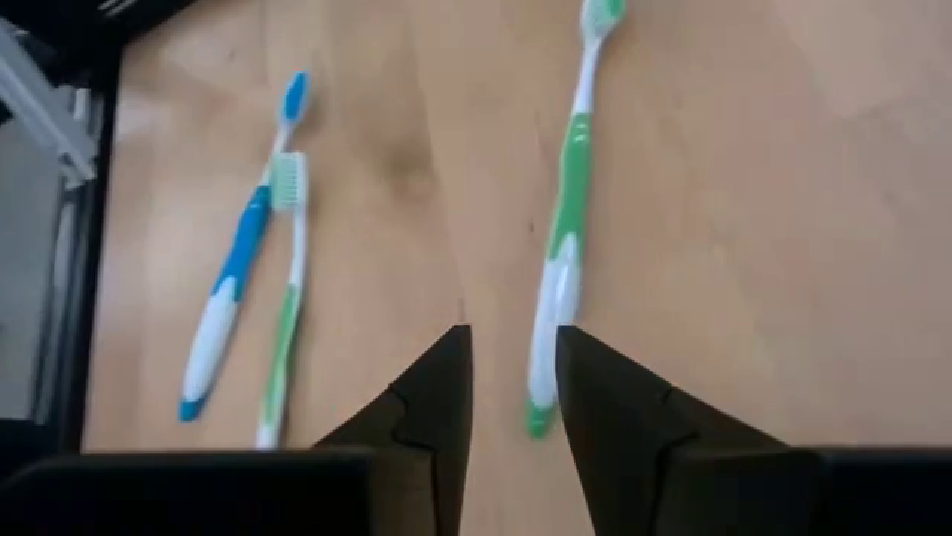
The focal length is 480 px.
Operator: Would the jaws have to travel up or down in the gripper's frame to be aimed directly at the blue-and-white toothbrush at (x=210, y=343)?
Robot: It's down.
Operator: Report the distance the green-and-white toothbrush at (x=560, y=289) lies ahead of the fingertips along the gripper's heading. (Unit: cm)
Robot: Roughly 6.3 centimeters.
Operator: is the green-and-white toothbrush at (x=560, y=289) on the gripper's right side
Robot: Yes
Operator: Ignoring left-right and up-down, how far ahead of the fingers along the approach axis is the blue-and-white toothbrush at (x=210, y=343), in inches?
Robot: It's 4.3 inches.
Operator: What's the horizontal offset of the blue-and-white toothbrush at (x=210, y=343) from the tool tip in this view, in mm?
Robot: 139 millimeters left, more or less.
